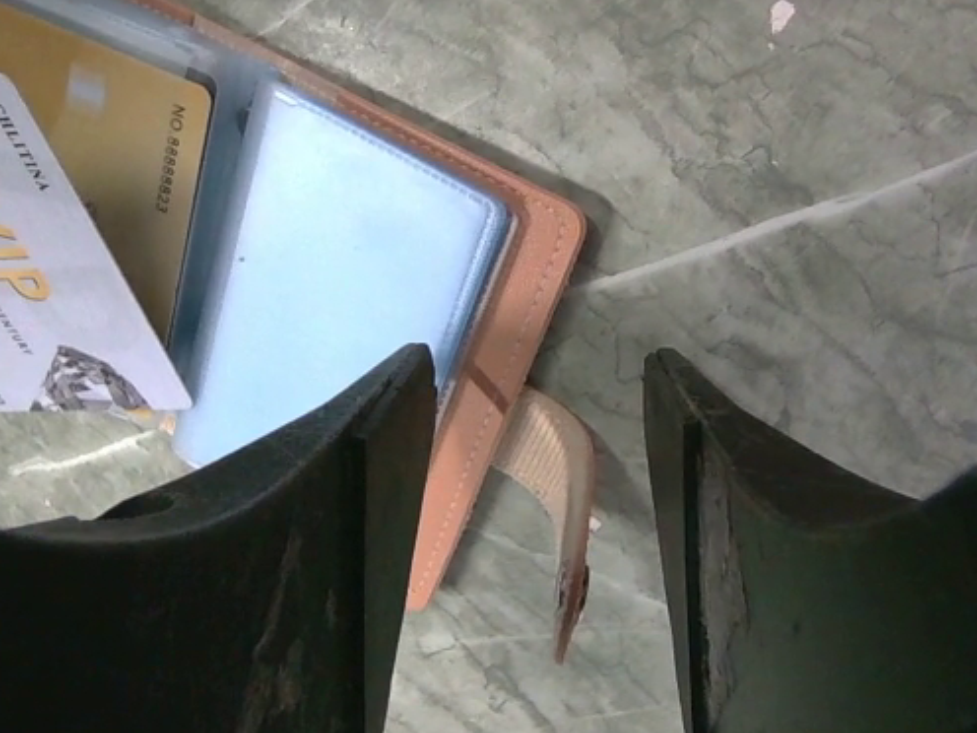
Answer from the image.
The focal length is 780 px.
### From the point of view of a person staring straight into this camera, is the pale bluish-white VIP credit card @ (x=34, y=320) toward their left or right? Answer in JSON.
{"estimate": "right"}

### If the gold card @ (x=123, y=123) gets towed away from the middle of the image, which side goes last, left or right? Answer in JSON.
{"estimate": "right"}

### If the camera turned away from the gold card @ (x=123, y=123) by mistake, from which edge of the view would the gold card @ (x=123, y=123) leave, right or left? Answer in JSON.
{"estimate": "left"}

